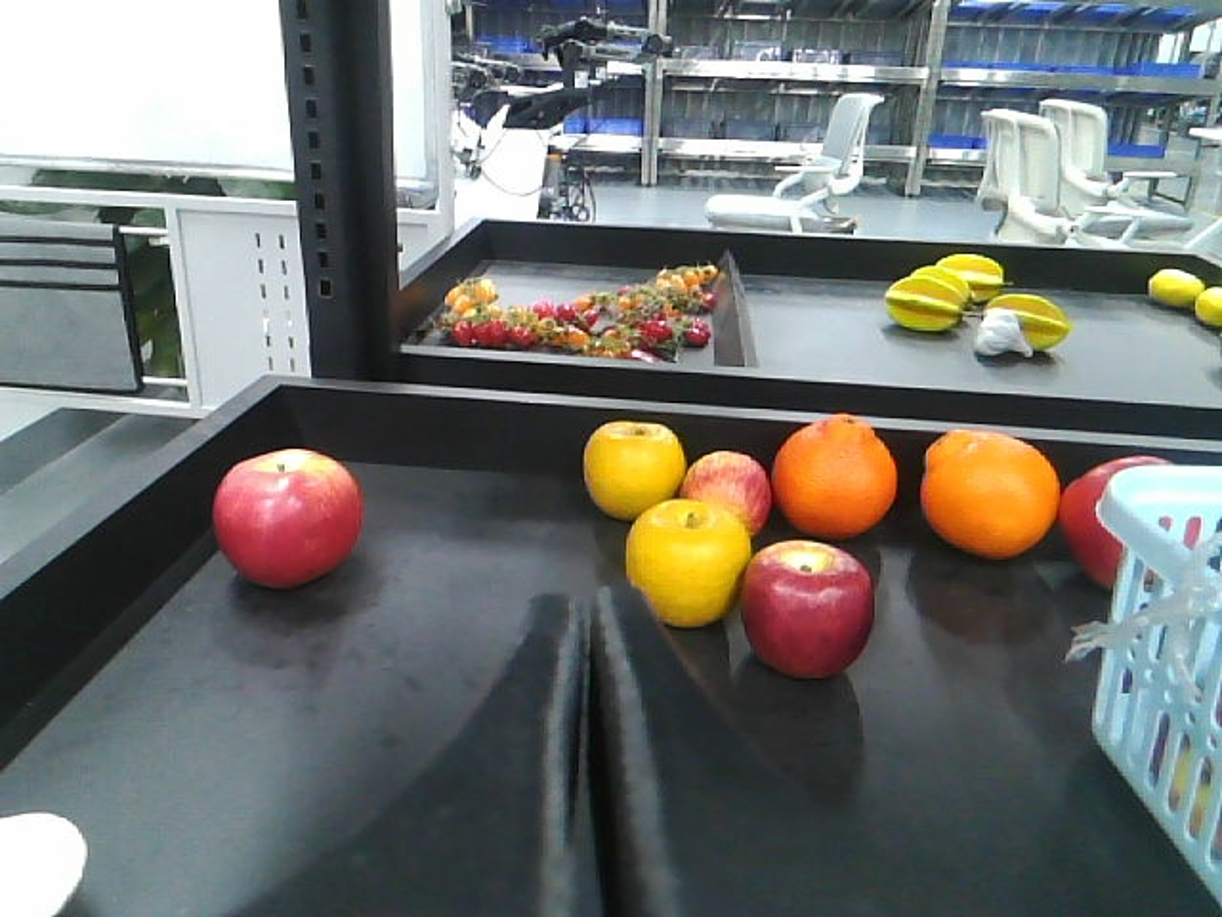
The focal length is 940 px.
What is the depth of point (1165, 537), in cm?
43.5
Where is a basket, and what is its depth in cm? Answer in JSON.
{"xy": [1177, 631], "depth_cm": 42.7}
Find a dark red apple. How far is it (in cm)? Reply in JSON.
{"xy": [806, 608], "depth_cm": 55.1}
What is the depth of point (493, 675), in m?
0.570
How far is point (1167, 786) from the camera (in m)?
0.452
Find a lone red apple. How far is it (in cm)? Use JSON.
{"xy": [289, 516], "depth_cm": 61.1}
